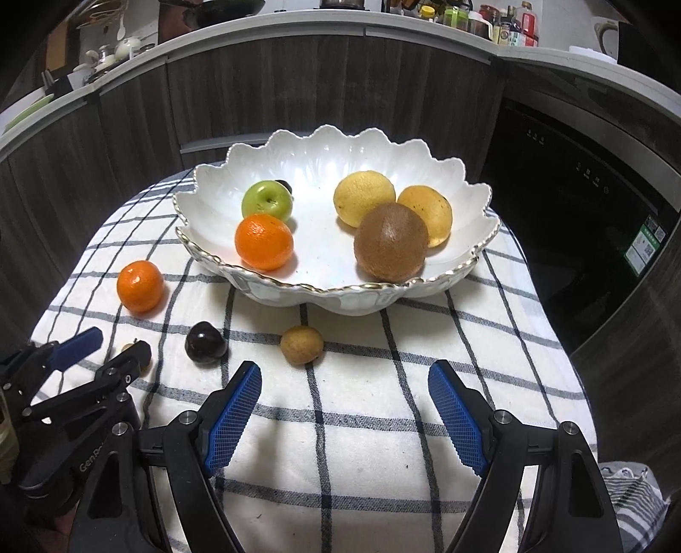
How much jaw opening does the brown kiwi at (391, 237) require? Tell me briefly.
The brown kiwi at (391, 237) has a width of 0.055 m.
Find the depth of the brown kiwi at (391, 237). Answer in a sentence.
The brown kiwi at (391, 237) appears at a camera distance of 0.178 m.
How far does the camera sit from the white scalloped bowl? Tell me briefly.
The white scalloped bowl sits 0.214 m from the camera.
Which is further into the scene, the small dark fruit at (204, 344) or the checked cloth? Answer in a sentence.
As for the small dark fruit at (204, 344) and the checked cloth, the farther away is the small dark fruit.
